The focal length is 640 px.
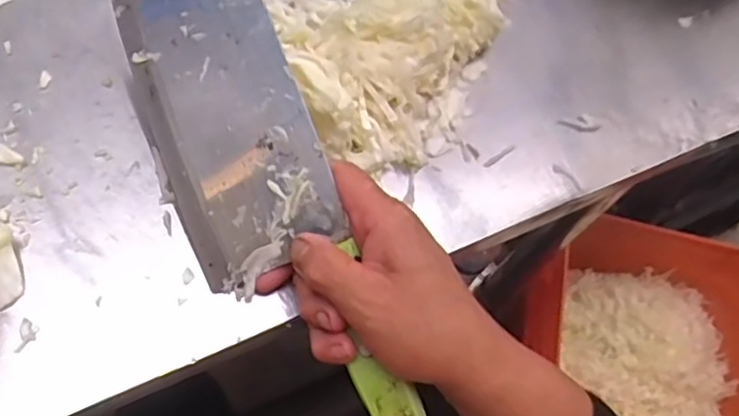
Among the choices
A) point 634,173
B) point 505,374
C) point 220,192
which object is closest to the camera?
point 505,374

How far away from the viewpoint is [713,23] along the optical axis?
1.639ft

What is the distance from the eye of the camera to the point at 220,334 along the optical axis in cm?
33.4

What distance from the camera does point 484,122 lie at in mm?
421

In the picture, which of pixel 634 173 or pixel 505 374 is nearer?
pixel 505 374

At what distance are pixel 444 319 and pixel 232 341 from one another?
4.54 inches

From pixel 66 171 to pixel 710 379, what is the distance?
0.943 metres

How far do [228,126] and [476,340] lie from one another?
17.0 cm

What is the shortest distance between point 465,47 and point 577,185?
112 mm

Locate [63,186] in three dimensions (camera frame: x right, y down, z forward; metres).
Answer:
(-0.179, -0.013, 0.355)

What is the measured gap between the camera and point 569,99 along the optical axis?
1.451ft

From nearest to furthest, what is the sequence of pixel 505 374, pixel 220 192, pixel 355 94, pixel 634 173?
pixel 505 374, pixel 220 192, pixel 355 94, pixel 634 173

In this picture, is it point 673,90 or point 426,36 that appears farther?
point 673,90

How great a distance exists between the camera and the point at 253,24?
349 millimetres

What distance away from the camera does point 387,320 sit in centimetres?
29.0

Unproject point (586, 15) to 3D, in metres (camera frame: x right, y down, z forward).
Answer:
(0.143, -0.128, 0.482)

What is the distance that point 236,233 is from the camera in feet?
1.119

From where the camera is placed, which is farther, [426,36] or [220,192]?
[426,36]

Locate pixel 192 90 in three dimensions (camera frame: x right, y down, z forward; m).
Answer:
(-0.099, -0.064, 0.352)

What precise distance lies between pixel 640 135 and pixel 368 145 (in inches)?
7.14

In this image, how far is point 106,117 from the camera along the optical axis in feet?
1.267

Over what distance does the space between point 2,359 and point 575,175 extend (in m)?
0.347

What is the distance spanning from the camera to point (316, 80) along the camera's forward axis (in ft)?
1.239
